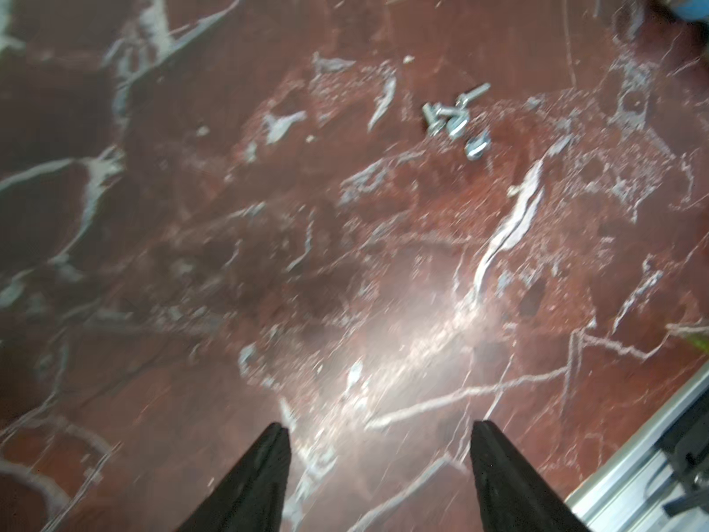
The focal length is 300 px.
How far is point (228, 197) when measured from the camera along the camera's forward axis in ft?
0.561

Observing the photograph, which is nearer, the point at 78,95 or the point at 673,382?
the point at 78,95

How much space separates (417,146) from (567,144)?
0.352 ft

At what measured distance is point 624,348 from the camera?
203 mm

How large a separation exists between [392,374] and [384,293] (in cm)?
4.8

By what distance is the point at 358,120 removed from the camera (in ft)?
0.577

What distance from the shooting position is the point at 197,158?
16.8cm

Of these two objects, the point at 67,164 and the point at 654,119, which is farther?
the point at 654,119

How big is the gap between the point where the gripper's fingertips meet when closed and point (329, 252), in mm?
104

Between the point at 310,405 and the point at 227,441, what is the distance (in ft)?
0.161

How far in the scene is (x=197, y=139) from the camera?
16.8 centimetres

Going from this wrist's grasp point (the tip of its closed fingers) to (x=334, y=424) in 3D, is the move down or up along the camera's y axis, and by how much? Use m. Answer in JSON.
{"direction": "down", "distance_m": 0.040}

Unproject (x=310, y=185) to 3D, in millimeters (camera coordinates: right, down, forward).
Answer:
(-25, -44, 175)

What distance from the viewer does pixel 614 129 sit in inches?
7.63

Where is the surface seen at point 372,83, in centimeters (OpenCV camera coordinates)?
(1.1, -10.1, 17.6)

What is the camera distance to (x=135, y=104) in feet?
0.539

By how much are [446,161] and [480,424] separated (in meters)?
0.144

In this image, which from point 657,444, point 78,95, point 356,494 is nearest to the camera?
point 78,95

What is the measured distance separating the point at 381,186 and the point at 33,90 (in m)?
0.179

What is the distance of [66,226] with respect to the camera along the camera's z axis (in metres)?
0.164

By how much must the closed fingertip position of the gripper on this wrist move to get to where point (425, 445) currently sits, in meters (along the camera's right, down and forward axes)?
(0.038, 0.059, 0.095)

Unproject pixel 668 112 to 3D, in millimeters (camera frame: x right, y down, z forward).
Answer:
(230, -105, 198)

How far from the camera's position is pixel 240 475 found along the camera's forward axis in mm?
73

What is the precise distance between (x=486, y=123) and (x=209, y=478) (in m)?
0.260

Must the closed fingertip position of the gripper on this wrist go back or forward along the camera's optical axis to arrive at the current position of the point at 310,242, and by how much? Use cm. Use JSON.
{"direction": "forward", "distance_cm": 8.2}

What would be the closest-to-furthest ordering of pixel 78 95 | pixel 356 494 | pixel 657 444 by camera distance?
pixel 78 95, pixel 356 494, pixel 657 444
